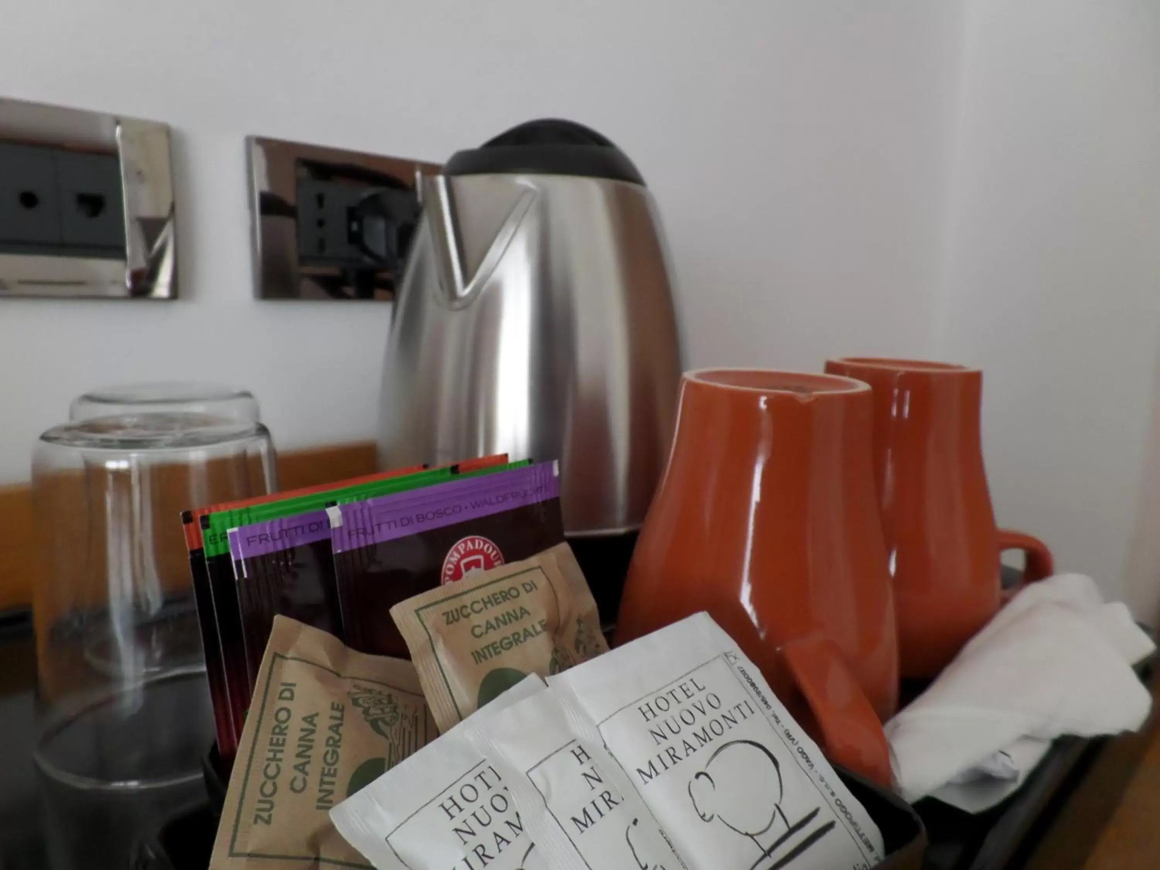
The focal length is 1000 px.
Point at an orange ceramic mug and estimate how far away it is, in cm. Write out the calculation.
Location: (780, 546)
Endpoints: (720, 369), (856, 769)
Size in the image = sqrt((856 - 720)^2 + (769 - 369)^2) = 422 px
True size: about 11.3 cm
Distance = focal length * true size / size in the image = 1000 * 11.3 / 422 = 26.8 cm
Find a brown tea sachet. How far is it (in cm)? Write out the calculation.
Location: (435, 543)
Endpoints: (338, 592), (558, 483)
Size in the image = sqrt((558 - 338)^2 + (592 - 483)^2) = 246 px
True size: about 6.4 cm
Distance = focal length * true size / size in the image = 1000 * 6.4 / 246 = 26.0 cm
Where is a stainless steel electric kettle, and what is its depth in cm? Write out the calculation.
Location: (539, 326)
Endpoints: (512, 131), (602, 608)
Size in the image = sqrt((602 - 512)^2 + (608 - 131)^2) = 485 px
True size: about 17.0 cm
Distance = focal length * true size / size in the image = 1000 * 17.0 / 485 = 35.1 cm
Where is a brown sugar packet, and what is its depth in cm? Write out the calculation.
Location: (500, 630)
Endpoints: (417, 667), (591, 593)
Size in the image = sqrt((591 - 417)^2 + (667 - 593)^2) = 189 px
True size: about 4.6 cm
Distance = focal length * true size / size in the image = 1000 * 4.6 / 189 = 24.3 cm
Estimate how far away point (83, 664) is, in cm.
30.5
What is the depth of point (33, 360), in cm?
35.3
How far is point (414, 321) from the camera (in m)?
0.363
